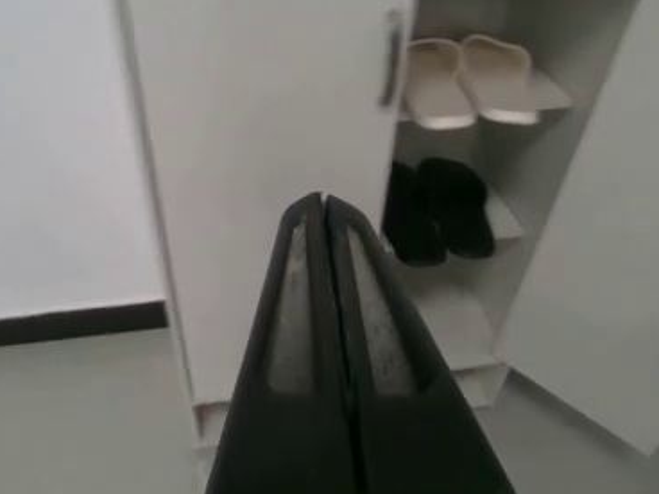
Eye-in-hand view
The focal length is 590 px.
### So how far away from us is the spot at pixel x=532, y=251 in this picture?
around 84.6 cm

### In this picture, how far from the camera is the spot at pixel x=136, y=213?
around 94.7 cm

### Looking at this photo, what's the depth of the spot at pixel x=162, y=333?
around 112.6 cm

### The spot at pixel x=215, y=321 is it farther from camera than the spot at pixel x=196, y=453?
no

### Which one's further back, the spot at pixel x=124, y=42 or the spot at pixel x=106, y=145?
the spot at pixel x=106, y=145

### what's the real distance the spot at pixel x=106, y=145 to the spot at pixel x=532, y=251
around 63.4 cm

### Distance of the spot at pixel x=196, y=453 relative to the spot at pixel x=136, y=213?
around 41.2 cm

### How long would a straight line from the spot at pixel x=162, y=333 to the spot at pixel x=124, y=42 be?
around 76.2 cm

